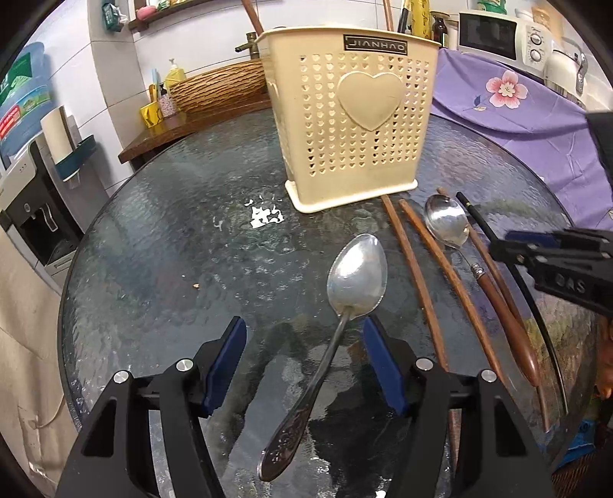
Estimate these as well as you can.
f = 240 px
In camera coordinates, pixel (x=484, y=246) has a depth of 16 cm.
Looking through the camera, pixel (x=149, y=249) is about 21 cm away.
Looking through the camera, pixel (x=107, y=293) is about 17 cm away.
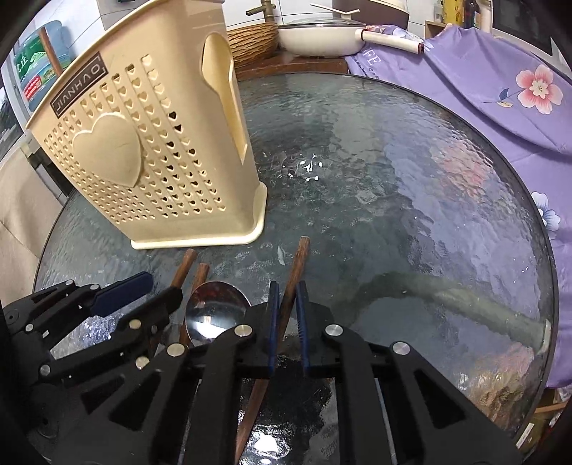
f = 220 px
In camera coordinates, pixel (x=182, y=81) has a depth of 6 cm.
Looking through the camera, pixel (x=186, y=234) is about 16 cm away.
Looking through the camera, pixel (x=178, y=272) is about 14 cm away.
